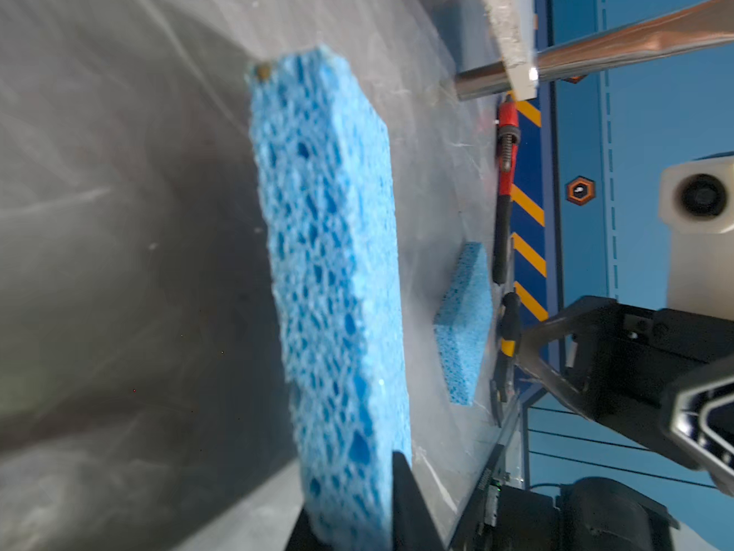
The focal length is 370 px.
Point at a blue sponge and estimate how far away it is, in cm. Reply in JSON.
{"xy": [464, 316], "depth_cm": 29.3}
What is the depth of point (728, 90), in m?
0.538
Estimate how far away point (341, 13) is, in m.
0.168
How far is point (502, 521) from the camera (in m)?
0.360
